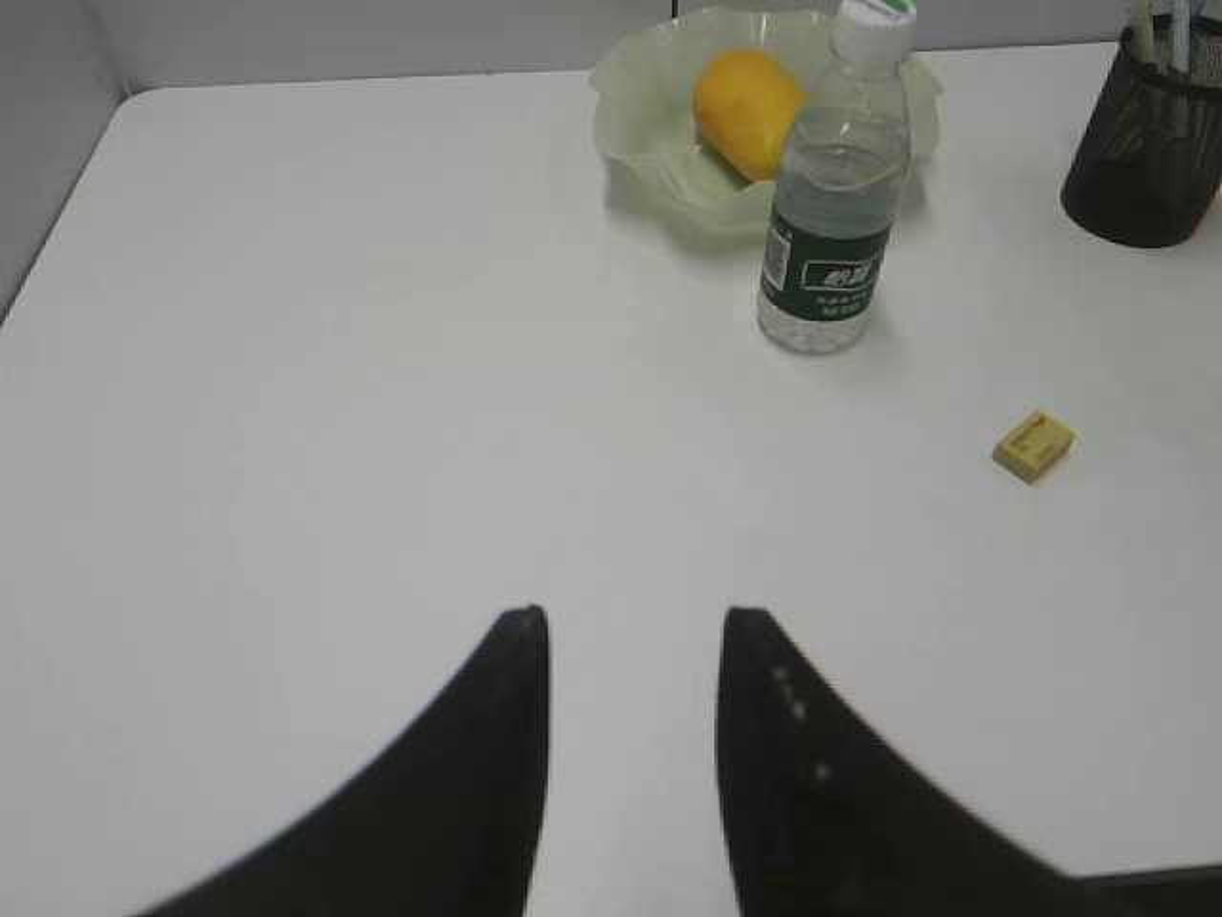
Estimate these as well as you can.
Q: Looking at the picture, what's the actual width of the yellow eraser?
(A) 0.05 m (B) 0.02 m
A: (B) 0.02 m
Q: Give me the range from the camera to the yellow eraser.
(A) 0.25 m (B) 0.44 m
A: (B) 0.44 m
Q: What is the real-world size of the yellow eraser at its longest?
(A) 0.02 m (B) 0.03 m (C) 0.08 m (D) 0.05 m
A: (B) 0.03 m
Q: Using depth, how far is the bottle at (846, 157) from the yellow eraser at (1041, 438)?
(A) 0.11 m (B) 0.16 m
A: (B) 0.16 m
